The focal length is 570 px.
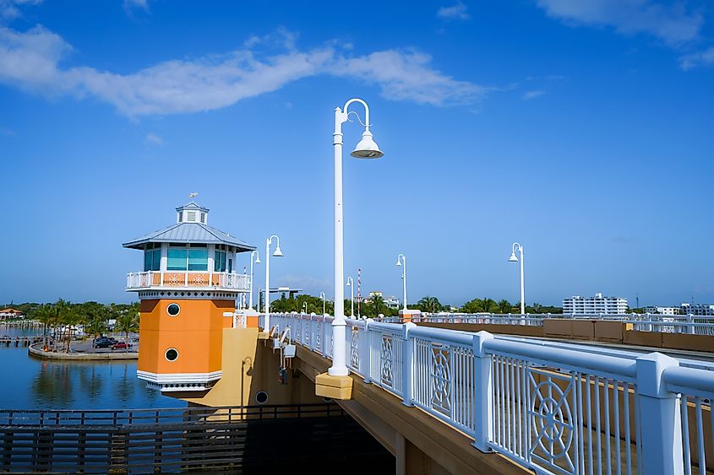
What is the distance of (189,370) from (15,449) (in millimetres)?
7764

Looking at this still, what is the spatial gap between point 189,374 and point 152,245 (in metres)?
6.31

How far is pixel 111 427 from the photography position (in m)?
24.2

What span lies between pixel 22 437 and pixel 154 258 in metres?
9.07

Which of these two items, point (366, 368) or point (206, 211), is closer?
point (366, 368)

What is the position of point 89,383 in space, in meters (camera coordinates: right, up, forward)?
(-26.38, -14.40, 55.78)

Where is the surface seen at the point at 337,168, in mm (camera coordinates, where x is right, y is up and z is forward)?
(-322, 1147, 9375)

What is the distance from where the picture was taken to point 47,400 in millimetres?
46125

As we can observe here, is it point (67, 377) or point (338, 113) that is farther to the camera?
point (67, 377)

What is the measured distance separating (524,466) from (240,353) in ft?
79.1

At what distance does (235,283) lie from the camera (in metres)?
27.6

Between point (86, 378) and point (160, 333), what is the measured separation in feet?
134

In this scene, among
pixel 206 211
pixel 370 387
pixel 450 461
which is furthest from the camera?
pixel 206 211

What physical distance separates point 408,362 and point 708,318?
471 inches

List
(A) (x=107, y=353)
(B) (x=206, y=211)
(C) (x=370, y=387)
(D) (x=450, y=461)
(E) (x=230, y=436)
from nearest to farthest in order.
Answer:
(D) (x=450, y=461) < (C) (x=370, y=387) < (E) (x=230, y=436) < (B) (x=206, y=211) < (A) (x=107, y=353)

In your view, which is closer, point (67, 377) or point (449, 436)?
point (449, 436)

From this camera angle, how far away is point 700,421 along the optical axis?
2.78 meters

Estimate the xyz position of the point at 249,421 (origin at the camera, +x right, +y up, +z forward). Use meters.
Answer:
(-4.68, -8.04, 24.72)

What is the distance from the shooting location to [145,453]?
23.5 metres

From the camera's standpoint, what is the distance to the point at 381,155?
31.2ft

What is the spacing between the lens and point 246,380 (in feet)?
89.7

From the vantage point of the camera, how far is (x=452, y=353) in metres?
5.77

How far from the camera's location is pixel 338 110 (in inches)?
378
